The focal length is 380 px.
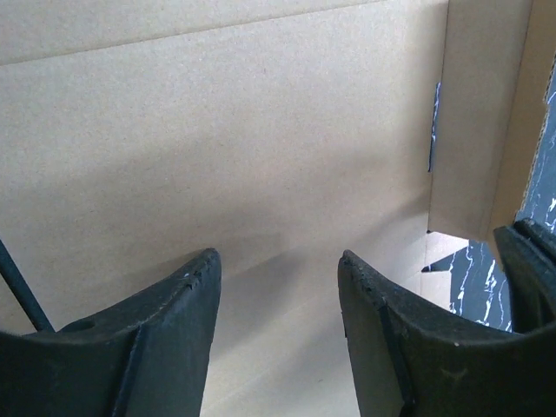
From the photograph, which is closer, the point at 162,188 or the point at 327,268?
the point at 162,188

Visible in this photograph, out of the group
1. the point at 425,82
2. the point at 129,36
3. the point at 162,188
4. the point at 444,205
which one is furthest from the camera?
the point at 444,205

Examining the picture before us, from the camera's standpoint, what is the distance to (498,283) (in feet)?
1.092

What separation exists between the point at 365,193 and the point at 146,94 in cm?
11.4

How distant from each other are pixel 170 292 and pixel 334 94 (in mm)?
105

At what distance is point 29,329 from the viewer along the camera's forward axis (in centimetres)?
12.4

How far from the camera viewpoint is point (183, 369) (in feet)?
0.316

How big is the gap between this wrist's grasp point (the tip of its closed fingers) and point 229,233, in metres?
0.021

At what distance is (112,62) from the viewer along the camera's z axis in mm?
109

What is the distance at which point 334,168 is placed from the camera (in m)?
0.171

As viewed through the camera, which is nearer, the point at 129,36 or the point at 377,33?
the point at 129,36

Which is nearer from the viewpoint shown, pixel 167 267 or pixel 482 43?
pixel 167 267

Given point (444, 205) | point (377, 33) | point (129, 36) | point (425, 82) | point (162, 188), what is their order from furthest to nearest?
point (444, 205), point (425, 82), point (377, 33), point (162, 188), point (129, 36)

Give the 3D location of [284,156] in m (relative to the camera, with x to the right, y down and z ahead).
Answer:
(0.003, -0.021, 0.154)

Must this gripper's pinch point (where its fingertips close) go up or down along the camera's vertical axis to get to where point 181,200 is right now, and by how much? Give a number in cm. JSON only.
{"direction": "up", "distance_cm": 2.2}

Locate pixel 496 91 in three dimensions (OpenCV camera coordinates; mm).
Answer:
(102, -55, 173)

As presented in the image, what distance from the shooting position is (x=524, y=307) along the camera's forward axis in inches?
6.16

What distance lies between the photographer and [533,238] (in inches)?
6.32

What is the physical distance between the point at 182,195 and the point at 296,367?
5.00 inches

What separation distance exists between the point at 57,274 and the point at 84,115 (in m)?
0.053

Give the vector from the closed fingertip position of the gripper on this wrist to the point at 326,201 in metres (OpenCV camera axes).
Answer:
(0.023, -0.022, 0.027)

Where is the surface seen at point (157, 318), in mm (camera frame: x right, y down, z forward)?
(-26, 23, 80)

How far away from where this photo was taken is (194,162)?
13.3cm

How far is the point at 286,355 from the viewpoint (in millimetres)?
200

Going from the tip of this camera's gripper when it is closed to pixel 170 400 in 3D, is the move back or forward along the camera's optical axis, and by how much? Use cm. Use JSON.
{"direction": "back", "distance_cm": 6.4}

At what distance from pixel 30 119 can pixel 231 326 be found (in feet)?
0.372

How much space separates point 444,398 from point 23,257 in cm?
12.0
